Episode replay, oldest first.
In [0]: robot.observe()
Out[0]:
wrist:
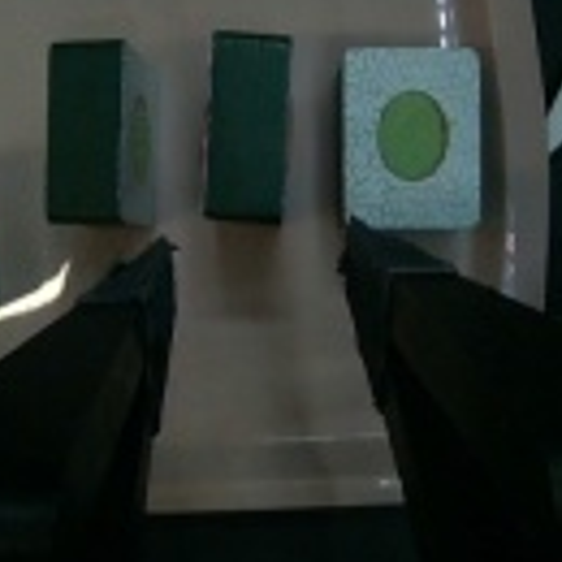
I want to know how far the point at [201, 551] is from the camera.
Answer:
212mm
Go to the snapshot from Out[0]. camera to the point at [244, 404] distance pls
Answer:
209mm
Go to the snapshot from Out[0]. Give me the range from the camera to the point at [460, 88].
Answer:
188mm
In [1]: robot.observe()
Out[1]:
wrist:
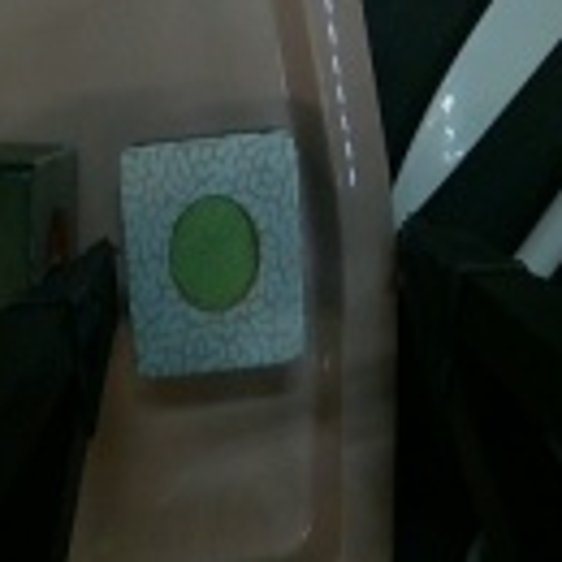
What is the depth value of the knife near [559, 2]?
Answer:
160mm
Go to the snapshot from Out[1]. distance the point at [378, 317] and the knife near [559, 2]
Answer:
70mm
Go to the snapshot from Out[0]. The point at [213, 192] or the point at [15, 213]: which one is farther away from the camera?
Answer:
the point at [15, 213]
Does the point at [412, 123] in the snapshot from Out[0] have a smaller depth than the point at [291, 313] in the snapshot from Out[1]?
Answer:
no
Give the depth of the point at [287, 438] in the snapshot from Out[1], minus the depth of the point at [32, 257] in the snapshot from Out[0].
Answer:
-38mm
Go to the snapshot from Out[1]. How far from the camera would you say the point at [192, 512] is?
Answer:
173mm
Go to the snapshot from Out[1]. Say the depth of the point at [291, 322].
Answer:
146mm
